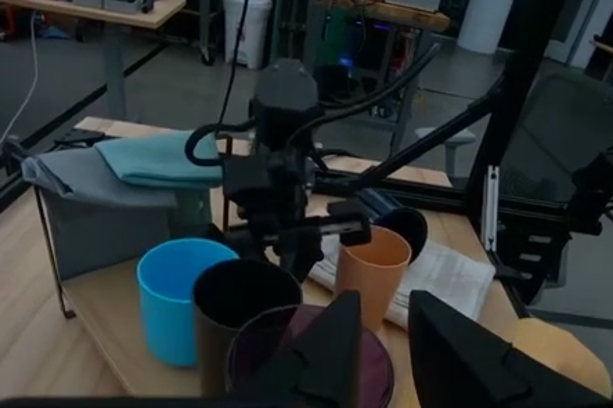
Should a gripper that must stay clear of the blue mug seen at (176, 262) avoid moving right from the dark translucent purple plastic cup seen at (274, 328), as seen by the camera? no
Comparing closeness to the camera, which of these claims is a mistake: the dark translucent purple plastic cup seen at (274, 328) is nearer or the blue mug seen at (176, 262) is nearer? the blue mug is nearer
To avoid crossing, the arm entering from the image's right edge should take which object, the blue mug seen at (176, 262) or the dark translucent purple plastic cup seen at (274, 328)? the dark translucent purple plastic cup
